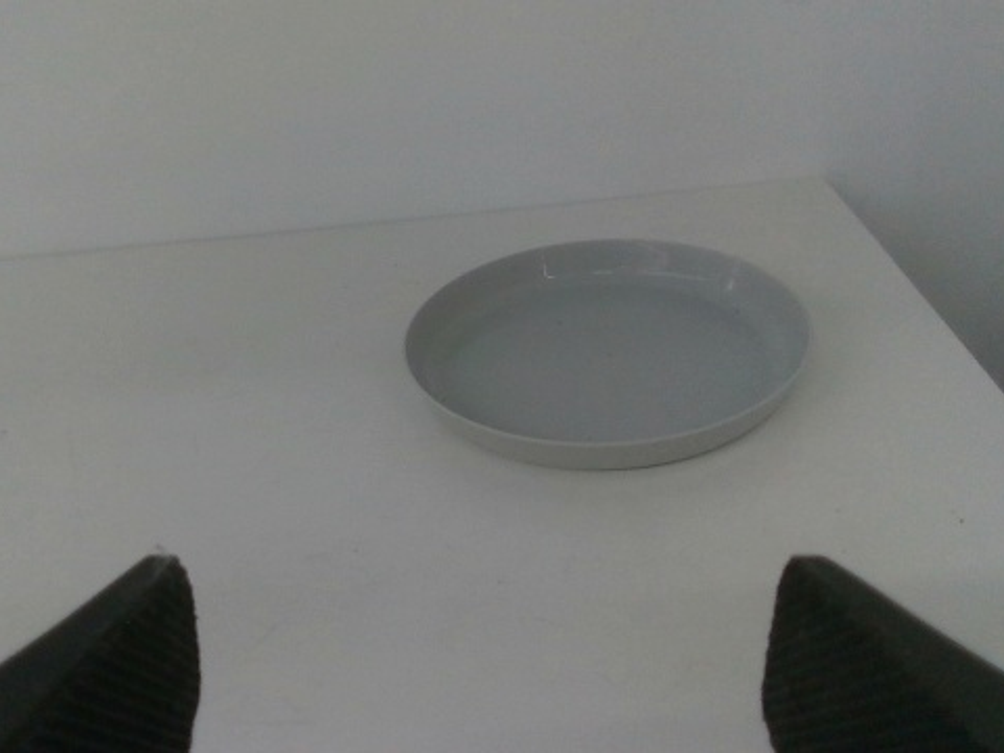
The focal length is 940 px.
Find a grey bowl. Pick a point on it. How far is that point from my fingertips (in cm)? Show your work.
Where the fingertips would meet: pixel (484, 626), depth ~ 11.9 cm
Grey bowl: pixel (605, 352), depth ~ 45.4 cm
Forward = object depth - fingertip depth = 45.4 - 11.9 = 33.5 cm
Right of the fingertips ~ 7.7 cm
Down from the fingertips ~ -4.2 cm
Straight-line distance = sqrt(forward**2 + right**2 + down**2) = sqrt(33.5**2 + 7.7**2 + (-4.2)**2) = 34.6 cm
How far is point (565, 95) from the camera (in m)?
0.582
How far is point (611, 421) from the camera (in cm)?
40.9
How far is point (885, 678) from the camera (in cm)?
9.0
